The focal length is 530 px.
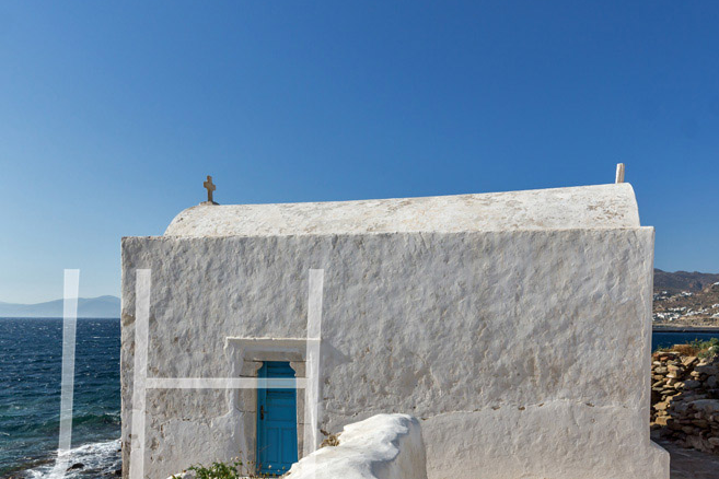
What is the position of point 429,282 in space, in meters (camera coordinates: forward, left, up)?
(5.70, -0.74, -0.47)

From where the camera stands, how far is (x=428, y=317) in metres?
5.67

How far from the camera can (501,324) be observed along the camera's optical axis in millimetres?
5533

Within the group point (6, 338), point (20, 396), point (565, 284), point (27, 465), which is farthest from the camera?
point (6, 338)

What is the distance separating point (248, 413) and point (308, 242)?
212 centimetres

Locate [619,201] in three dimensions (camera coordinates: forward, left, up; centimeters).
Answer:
(610, -290, 41)

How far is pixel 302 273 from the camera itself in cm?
595

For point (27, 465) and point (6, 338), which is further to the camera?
point (6, 338)

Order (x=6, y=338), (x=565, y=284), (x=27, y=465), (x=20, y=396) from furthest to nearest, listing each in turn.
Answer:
(x=6, y=338) > (x=20, y=396) > (x=27, y=465) > (x=565, y=284)

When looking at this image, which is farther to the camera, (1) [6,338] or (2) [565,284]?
(1) [6,338]

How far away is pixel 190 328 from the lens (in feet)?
20.2

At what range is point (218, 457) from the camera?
19.5ft

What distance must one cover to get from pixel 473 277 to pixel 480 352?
31.0 inches

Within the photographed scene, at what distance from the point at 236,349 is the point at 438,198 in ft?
10.5

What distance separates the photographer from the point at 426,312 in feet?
18.6

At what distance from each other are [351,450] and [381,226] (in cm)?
399

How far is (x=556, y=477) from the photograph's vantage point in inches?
210

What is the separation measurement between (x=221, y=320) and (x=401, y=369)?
215 cm

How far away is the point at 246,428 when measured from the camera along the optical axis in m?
5.98

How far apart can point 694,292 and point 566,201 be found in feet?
210

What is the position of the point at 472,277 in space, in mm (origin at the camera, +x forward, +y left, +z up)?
(5629, -1177, -407)

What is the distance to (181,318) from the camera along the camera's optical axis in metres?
6.18

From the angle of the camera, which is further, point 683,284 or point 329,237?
point 683,284
